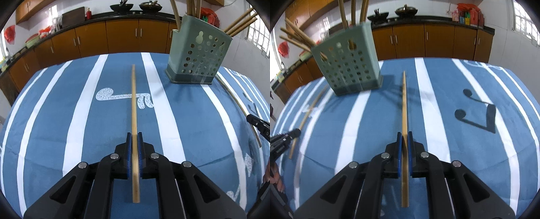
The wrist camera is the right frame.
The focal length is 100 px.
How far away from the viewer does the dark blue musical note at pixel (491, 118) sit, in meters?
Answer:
0.139 meters
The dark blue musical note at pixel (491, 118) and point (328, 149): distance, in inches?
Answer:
11.5 inches
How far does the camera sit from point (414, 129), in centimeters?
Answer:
14.6 centimeters
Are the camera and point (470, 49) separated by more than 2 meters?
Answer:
no
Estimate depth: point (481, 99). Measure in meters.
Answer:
0.173 meters
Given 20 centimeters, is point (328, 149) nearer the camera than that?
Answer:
yes
